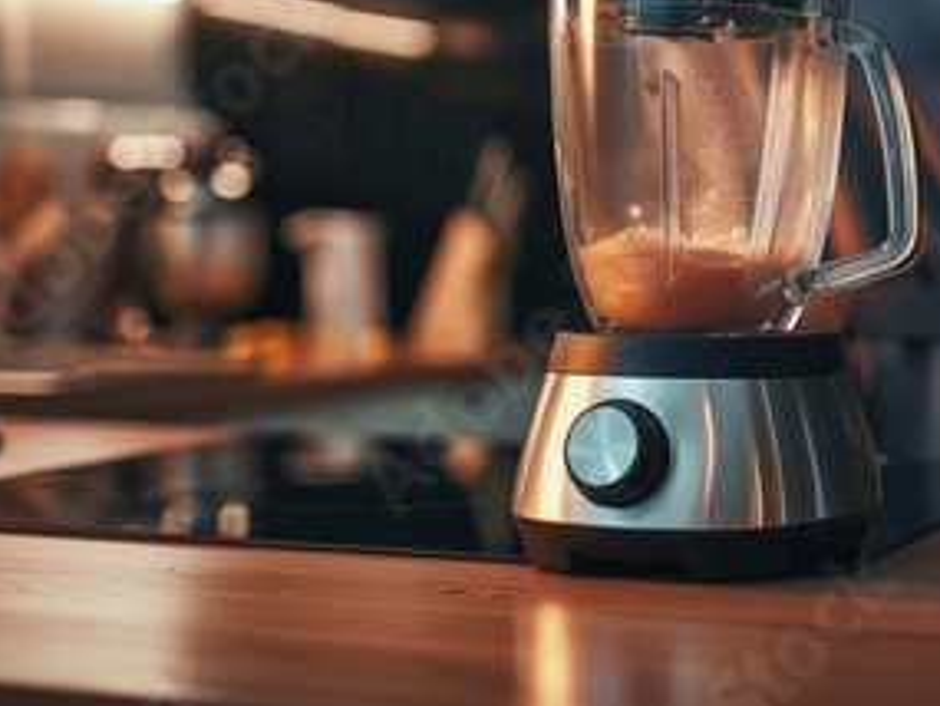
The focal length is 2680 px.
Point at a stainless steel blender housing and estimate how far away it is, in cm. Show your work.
Position in the image: (697, 453)
Edges: (522, 460), (872, 453)
Apparent span = sqrt((872 - 522)^2 + (460 - 453)^2) = 350 px
Real span ≈ 19.5 cm
Depth = focal length * real span / apparent span = 2680 * 19.5 / 350 = 149.3 cm
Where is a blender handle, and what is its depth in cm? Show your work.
Position in the image: (895, 176)
Edges: (859, 285), (888, 44)
Apparent span = sqrt((888 - 859)^2 + (285 - 44)^2) = 243 px
Real span ≈ 14.2 cm
Depth = focal length * real span / apparent span = 2680 * 14.2 / 243 = 156.6 cm
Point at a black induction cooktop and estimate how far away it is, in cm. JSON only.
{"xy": [344, 493], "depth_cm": 185.1}
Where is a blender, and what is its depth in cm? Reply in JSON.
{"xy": [710, 249], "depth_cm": 161.9}
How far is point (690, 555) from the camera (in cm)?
149.5
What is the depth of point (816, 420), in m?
1.52
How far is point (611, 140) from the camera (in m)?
1.67
